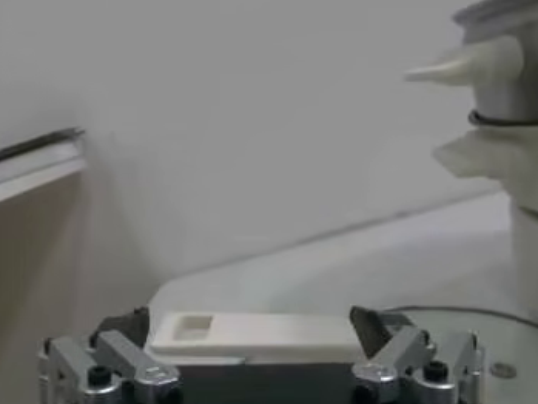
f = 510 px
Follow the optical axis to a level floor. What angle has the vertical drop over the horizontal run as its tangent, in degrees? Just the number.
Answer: 10
